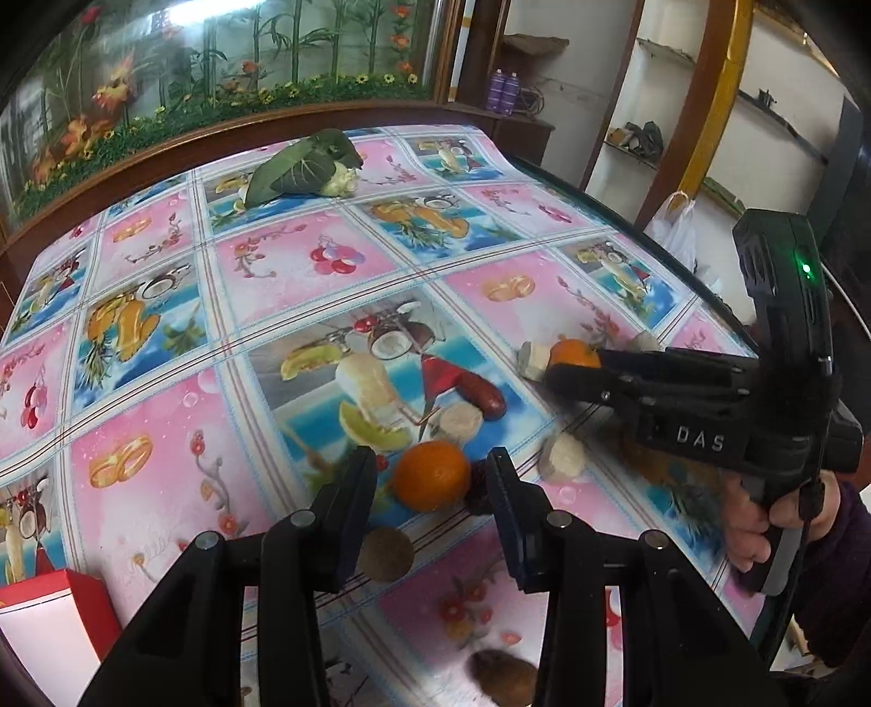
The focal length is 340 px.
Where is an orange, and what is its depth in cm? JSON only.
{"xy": [430, 477], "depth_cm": 12.3}
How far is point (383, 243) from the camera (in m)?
0.264
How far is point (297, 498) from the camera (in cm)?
13.3
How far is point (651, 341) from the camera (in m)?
0.216
